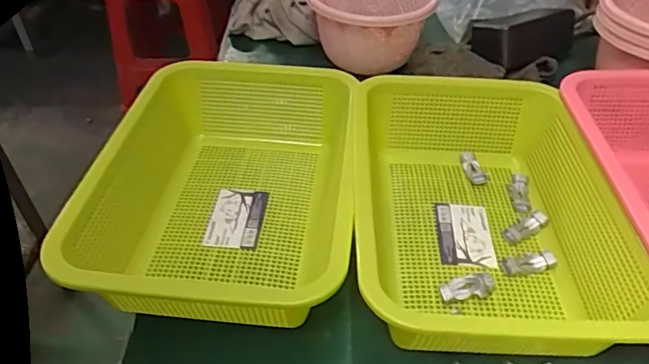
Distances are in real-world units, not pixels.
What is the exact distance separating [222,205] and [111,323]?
86.6cm

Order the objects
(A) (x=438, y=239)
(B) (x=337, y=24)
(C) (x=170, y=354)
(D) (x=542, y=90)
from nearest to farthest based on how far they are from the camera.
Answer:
(C) (x=170, y=354), (A) (x=438, y=239), (D) (x=542, y=90), (B) (x=337, y=24)

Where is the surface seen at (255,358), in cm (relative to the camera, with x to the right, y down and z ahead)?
(-4.7, 12.1, 36.5)

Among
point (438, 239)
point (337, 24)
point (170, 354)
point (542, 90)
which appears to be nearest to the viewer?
point (170, 354)

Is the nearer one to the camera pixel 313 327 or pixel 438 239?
pixel 313 327

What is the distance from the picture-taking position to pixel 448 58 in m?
0.588

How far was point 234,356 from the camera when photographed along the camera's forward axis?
0.364 metres

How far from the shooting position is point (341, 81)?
48.7 cm

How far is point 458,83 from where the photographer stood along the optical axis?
48.3 centimetres

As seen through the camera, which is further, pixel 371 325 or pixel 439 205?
pixel 439 205

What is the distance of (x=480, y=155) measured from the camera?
0.514m

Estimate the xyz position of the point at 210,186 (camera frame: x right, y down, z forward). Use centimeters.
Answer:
(-10.4, 0.4, 48.5)

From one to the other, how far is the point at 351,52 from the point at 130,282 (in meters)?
0.396

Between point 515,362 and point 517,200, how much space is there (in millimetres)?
159

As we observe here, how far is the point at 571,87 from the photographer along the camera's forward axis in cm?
47.5

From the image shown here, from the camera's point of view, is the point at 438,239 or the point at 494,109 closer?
the point at 438,239

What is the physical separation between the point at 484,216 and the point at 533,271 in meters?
0.062

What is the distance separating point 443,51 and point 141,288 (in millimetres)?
416

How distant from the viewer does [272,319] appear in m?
0.367

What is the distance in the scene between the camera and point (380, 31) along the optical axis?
0.568m

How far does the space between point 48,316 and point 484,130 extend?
3.557 feet

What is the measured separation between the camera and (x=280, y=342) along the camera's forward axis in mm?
373

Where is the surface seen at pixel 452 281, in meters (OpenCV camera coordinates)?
(0.094, 0.073, 0.391)
